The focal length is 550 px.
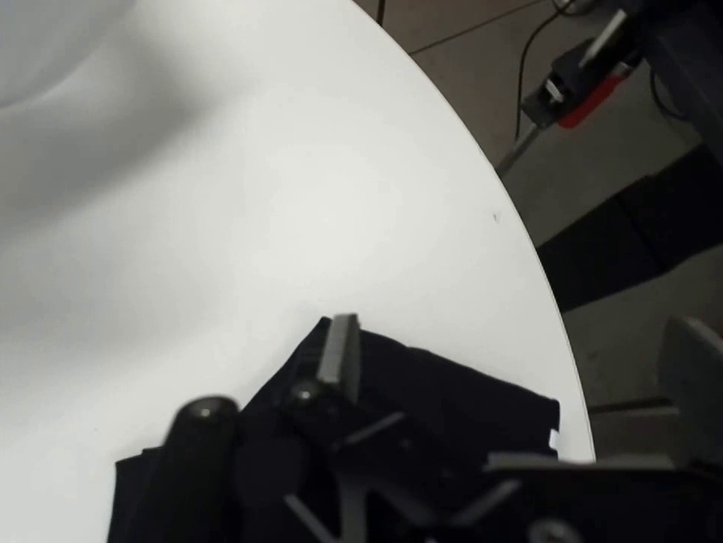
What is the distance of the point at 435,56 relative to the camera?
132.6cm

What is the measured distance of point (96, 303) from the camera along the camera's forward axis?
0.345 meters

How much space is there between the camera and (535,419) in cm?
34.3

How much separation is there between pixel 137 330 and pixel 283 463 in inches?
10.20

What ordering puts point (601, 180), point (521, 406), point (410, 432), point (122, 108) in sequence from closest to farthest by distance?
point (410, 432)
point (521, 406)
point (122, 108)
point (601, 180)

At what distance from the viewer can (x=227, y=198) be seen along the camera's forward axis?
372mm

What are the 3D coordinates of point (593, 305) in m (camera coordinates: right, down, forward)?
(0.535, 0.077, 1.235)

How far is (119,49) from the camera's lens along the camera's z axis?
39.2 cm

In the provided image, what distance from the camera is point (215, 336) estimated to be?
347 millimetres

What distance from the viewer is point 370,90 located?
404 millimetres

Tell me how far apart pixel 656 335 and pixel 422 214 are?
3.562 feet

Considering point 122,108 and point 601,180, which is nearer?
point 122,108

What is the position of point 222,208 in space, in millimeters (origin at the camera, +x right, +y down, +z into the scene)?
(-90, -41, 370)

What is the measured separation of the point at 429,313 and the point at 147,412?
181 millimetres

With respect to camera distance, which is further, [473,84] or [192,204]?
[473,84]

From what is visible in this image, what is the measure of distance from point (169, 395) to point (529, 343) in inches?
9.00

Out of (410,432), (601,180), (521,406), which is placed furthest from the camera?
(601,180)

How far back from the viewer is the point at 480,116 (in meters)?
1.297

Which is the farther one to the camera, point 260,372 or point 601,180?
point 601,180

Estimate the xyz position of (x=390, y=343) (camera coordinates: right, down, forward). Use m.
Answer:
(0.019, 0.045, 0.347)

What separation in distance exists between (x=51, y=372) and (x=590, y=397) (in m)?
1.095

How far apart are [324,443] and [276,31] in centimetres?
37.3

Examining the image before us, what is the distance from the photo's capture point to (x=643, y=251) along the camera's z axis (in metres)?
0.549
